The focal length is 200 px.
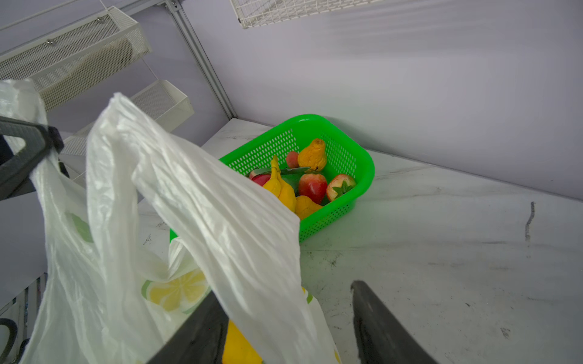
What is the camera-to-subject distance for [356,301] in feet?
0.273

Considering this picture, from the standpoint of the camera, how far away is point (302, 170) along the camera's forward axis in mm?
449

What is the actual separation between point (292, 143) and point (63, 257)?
43.1cm

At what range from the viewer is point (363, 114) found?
45.8 centimetres

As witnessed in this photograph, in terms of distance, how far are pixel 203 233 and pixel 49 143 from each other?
14.4 centimetres

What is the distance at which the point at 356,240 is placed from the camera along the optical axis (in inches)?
14.30

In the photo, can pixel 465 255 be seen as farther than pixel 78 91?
No

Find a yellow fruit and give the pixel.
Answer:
(240,346)

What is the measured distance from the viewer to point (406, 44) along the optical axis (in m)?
0.323

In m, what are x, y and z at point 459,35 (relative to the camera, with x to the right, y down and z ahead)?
(0.235, -0.180, 0.280)

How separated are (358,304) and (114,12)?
2.412ft

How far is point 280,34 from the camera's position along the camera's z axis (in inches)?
18.04

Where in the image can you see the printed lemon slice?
(176, 291)

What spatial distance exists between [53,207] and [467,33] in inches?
18.20

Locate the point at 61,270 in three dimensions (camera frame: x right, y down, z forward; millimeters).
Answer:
(-139, 54, 125)

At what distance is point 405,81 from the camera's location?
0.359 meters

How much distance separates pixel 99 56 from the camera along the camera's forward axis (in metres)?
0.426

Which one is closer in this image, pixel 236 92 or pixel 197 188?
pixel 197 188

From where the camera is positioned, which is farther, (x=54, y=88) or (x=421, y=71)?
(x=54, y=88)
